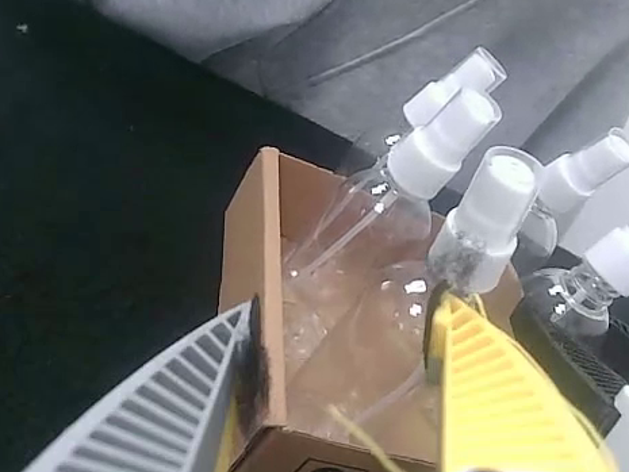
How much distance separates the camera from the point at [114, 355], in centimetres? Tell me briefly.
Around 24.2 cm.
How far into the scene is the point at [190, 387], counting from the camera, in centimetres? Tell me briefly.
Roughly 10.3 cm.
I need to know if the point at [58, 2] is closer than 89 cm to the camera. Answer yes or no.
Yes
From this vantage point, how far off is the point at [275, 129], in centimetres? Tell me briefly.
It's about 41.2 cm away.
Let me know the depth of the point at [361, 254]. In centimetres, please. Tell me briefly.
The camera is 24.3 cm from the point at [361, 254].
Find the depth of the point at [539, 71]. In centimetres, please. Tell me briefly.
It's 39.6 cm away.
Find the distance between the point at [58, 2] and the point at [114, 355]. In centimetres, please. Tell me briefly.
25.9 cm or so.
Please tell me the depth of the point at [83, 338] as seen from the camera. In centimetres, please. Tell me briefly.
Roughly 24.1 cm.
